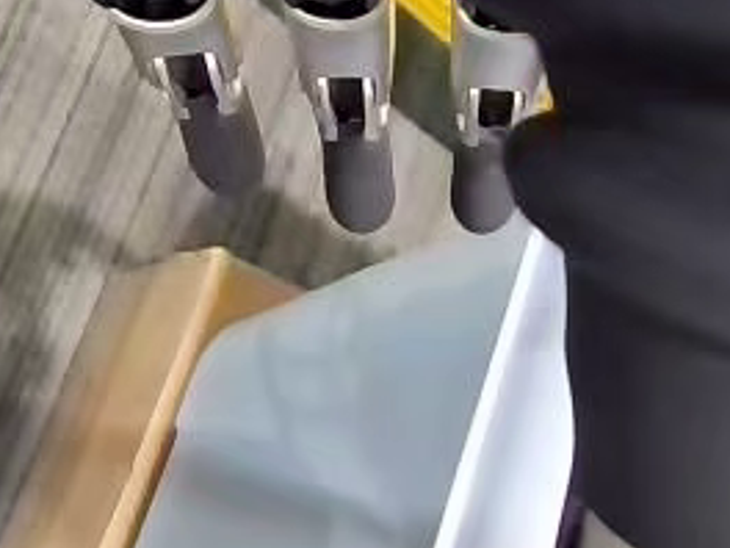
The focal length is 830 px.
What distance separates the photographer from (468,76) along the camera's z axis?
151mm

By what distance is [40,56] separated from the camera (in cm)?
61.0

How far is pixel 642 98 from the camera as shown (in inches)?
2.31

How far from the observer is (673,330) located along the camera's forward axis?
6.4 centimetres

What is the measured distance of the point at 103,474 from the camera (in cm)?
58.4

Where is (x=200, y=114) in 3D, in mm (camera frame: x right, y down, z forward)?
(-31, -31, 177)

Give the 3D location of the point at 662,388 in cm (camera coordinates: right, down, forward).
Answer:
(2.5, 1.0, 6.7)

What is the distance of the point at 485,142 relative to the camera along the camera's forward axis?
0.537 feet

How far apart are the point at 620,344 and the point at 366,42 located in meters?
0.10

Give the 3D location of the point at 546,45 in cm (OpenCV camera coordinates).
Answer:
(1.4, -1.8, 6.5)

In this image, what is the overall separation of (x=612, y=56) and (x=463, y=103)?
4.05 inches

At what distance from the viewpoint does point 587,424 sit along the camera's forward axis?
78mm

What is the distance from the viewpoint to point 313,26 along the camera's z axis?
0.16 m

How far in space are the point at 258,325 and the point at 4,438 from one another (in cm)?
19.0

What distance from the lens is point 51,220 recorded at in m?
0.60
